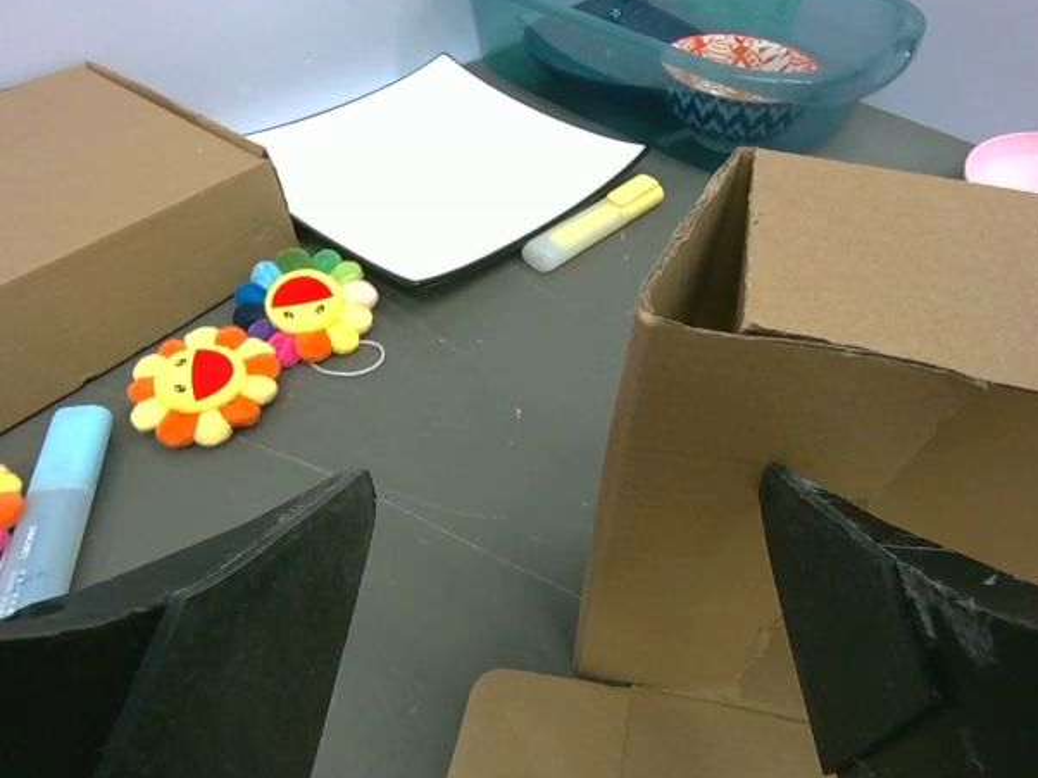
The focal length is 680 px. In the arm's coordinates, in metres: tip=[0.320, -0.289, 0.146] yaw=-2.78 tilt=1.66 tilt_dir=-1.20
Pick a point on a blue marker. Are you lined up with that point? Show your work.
Blue marker: pixel (43, 549)
Where the gripper would land if lowered straight down: (554, 701)
Error right in the picture ≈ -0.195 m
Error up in the picture ≈ 0.043 m
Picture right, in the arm's axes = (cos(yaw), sin(yaw)) = (cos(-2.78), sin(-2.78)) = (-0.935, -0.354)
Picture up, in the arm's axes = (-sin(yaw), cos(yaw)) = (0.354, -0.935)
Move = error right · picture right + error up · picture up = -0.195 · (-0.935, -0.354) + 0.043 · (0.354, -0.935) = (0.198, 0.029) m
Target = tip + move = (0.320, -0.289) + (0.198, 0.029) = (0.518, -0.260) m
Distance to move = √(0.198² + 0.029²) = 0.200 m
Lined up (within 0.02 m)? 0.200 ≥ 0.02, so no
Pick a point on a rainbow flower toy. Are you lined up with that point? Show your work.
Rainbow flower toy: pixel (307, 304)
Where the gripper would land if lowered straight down: (554, 701)
Error right in the picture ≈ -0.132 m
Error up in the picture ≈ 0.186 m
Picture right, in the arm's axes = (cos(yaw), sin(yaw)) = (cos(-2.78), sin(-2.78)) = (-0.935, -0.354)
Picture up, in the arm's axes = (-sin(yaw), cos(yaw)) = (0.354, -0.935)
Move = error right · picture right + error up · picture up = -0.132 · (-0.935, -0.354) + 0.186 · (0.354, -0.935) = (0.189, -0.127) m
Target = tip + move = (0.320, -0.289) + (0.189, -0.127) = (0.509, -0.416) m
Distance to move = √(0.189² + (-0.127)²) = 0.228 m
Lined up (within 0.02 m)? 0.228 ≥ 0.02, so no
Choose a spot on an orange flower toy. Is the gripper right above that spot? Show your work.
Orange flower toy: pixel (209, 382)
Where the gripper would land if lowered straight down: (554, 701)
Error right in the picture ≈ -0.162 m
Error up in the picture ≈ 0.129 m
Picture right, in the arm's axes = (cos(yaw), sin(yaw)) = (cos(-2.78), sin(-2.78)) = (-0.935, -0.354)
Picture up, in the arm's axes = (-sin(yaw), cos(yaw)) = (0.354, -0.935)
Move = error right · picture right + error up · picture up = -0.162 · (-0.935, -0.354) + 0.129 · (0.354, -0.935) = (0.197, -0.063) m
Target = tip + move = (0.320, -0.289) + (0.197, -0.063) = (0.517, -0.352) m
Distance to move = √(0.197² + (-0.063)²) = 0.207 m
Lined up (within 0.02 m)? 0.207 ≥ 0.02, so no
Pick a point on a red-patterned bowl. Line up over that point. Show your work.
Red-patterned bowl: pixel (726, 118)
Where the gripper would land if lowered straight down: (554, 701)
Error right in the picture ≈ 0.111 m
Error up in the picture ≈ 0.373 m
Picture right, in the arm's axes = (cos(yaw), sin(yaw)) = (cos(-2.78), sin(-2.78)) = (-0.935, -0.354)
Picture up, in the arm's axes = (-sin(yaw), cos(yaw)) = (0.354, -0.935)
Move = error right · picture right + error up · picture up = 0.111 · (-0.935, -0.354) + 0.373 · (0.354, -0.935) = (0.028, -0.388) m
Target = tip + move = (0.320, -0.289) + (0.028, -0.388) = (0.348, -0.677) m
Distance to move = √(0.028² + (-0.388)²) = 0.389 m
Lined up to begin with (within 0.02 m)? 0.389 ≥ 0.02, so no
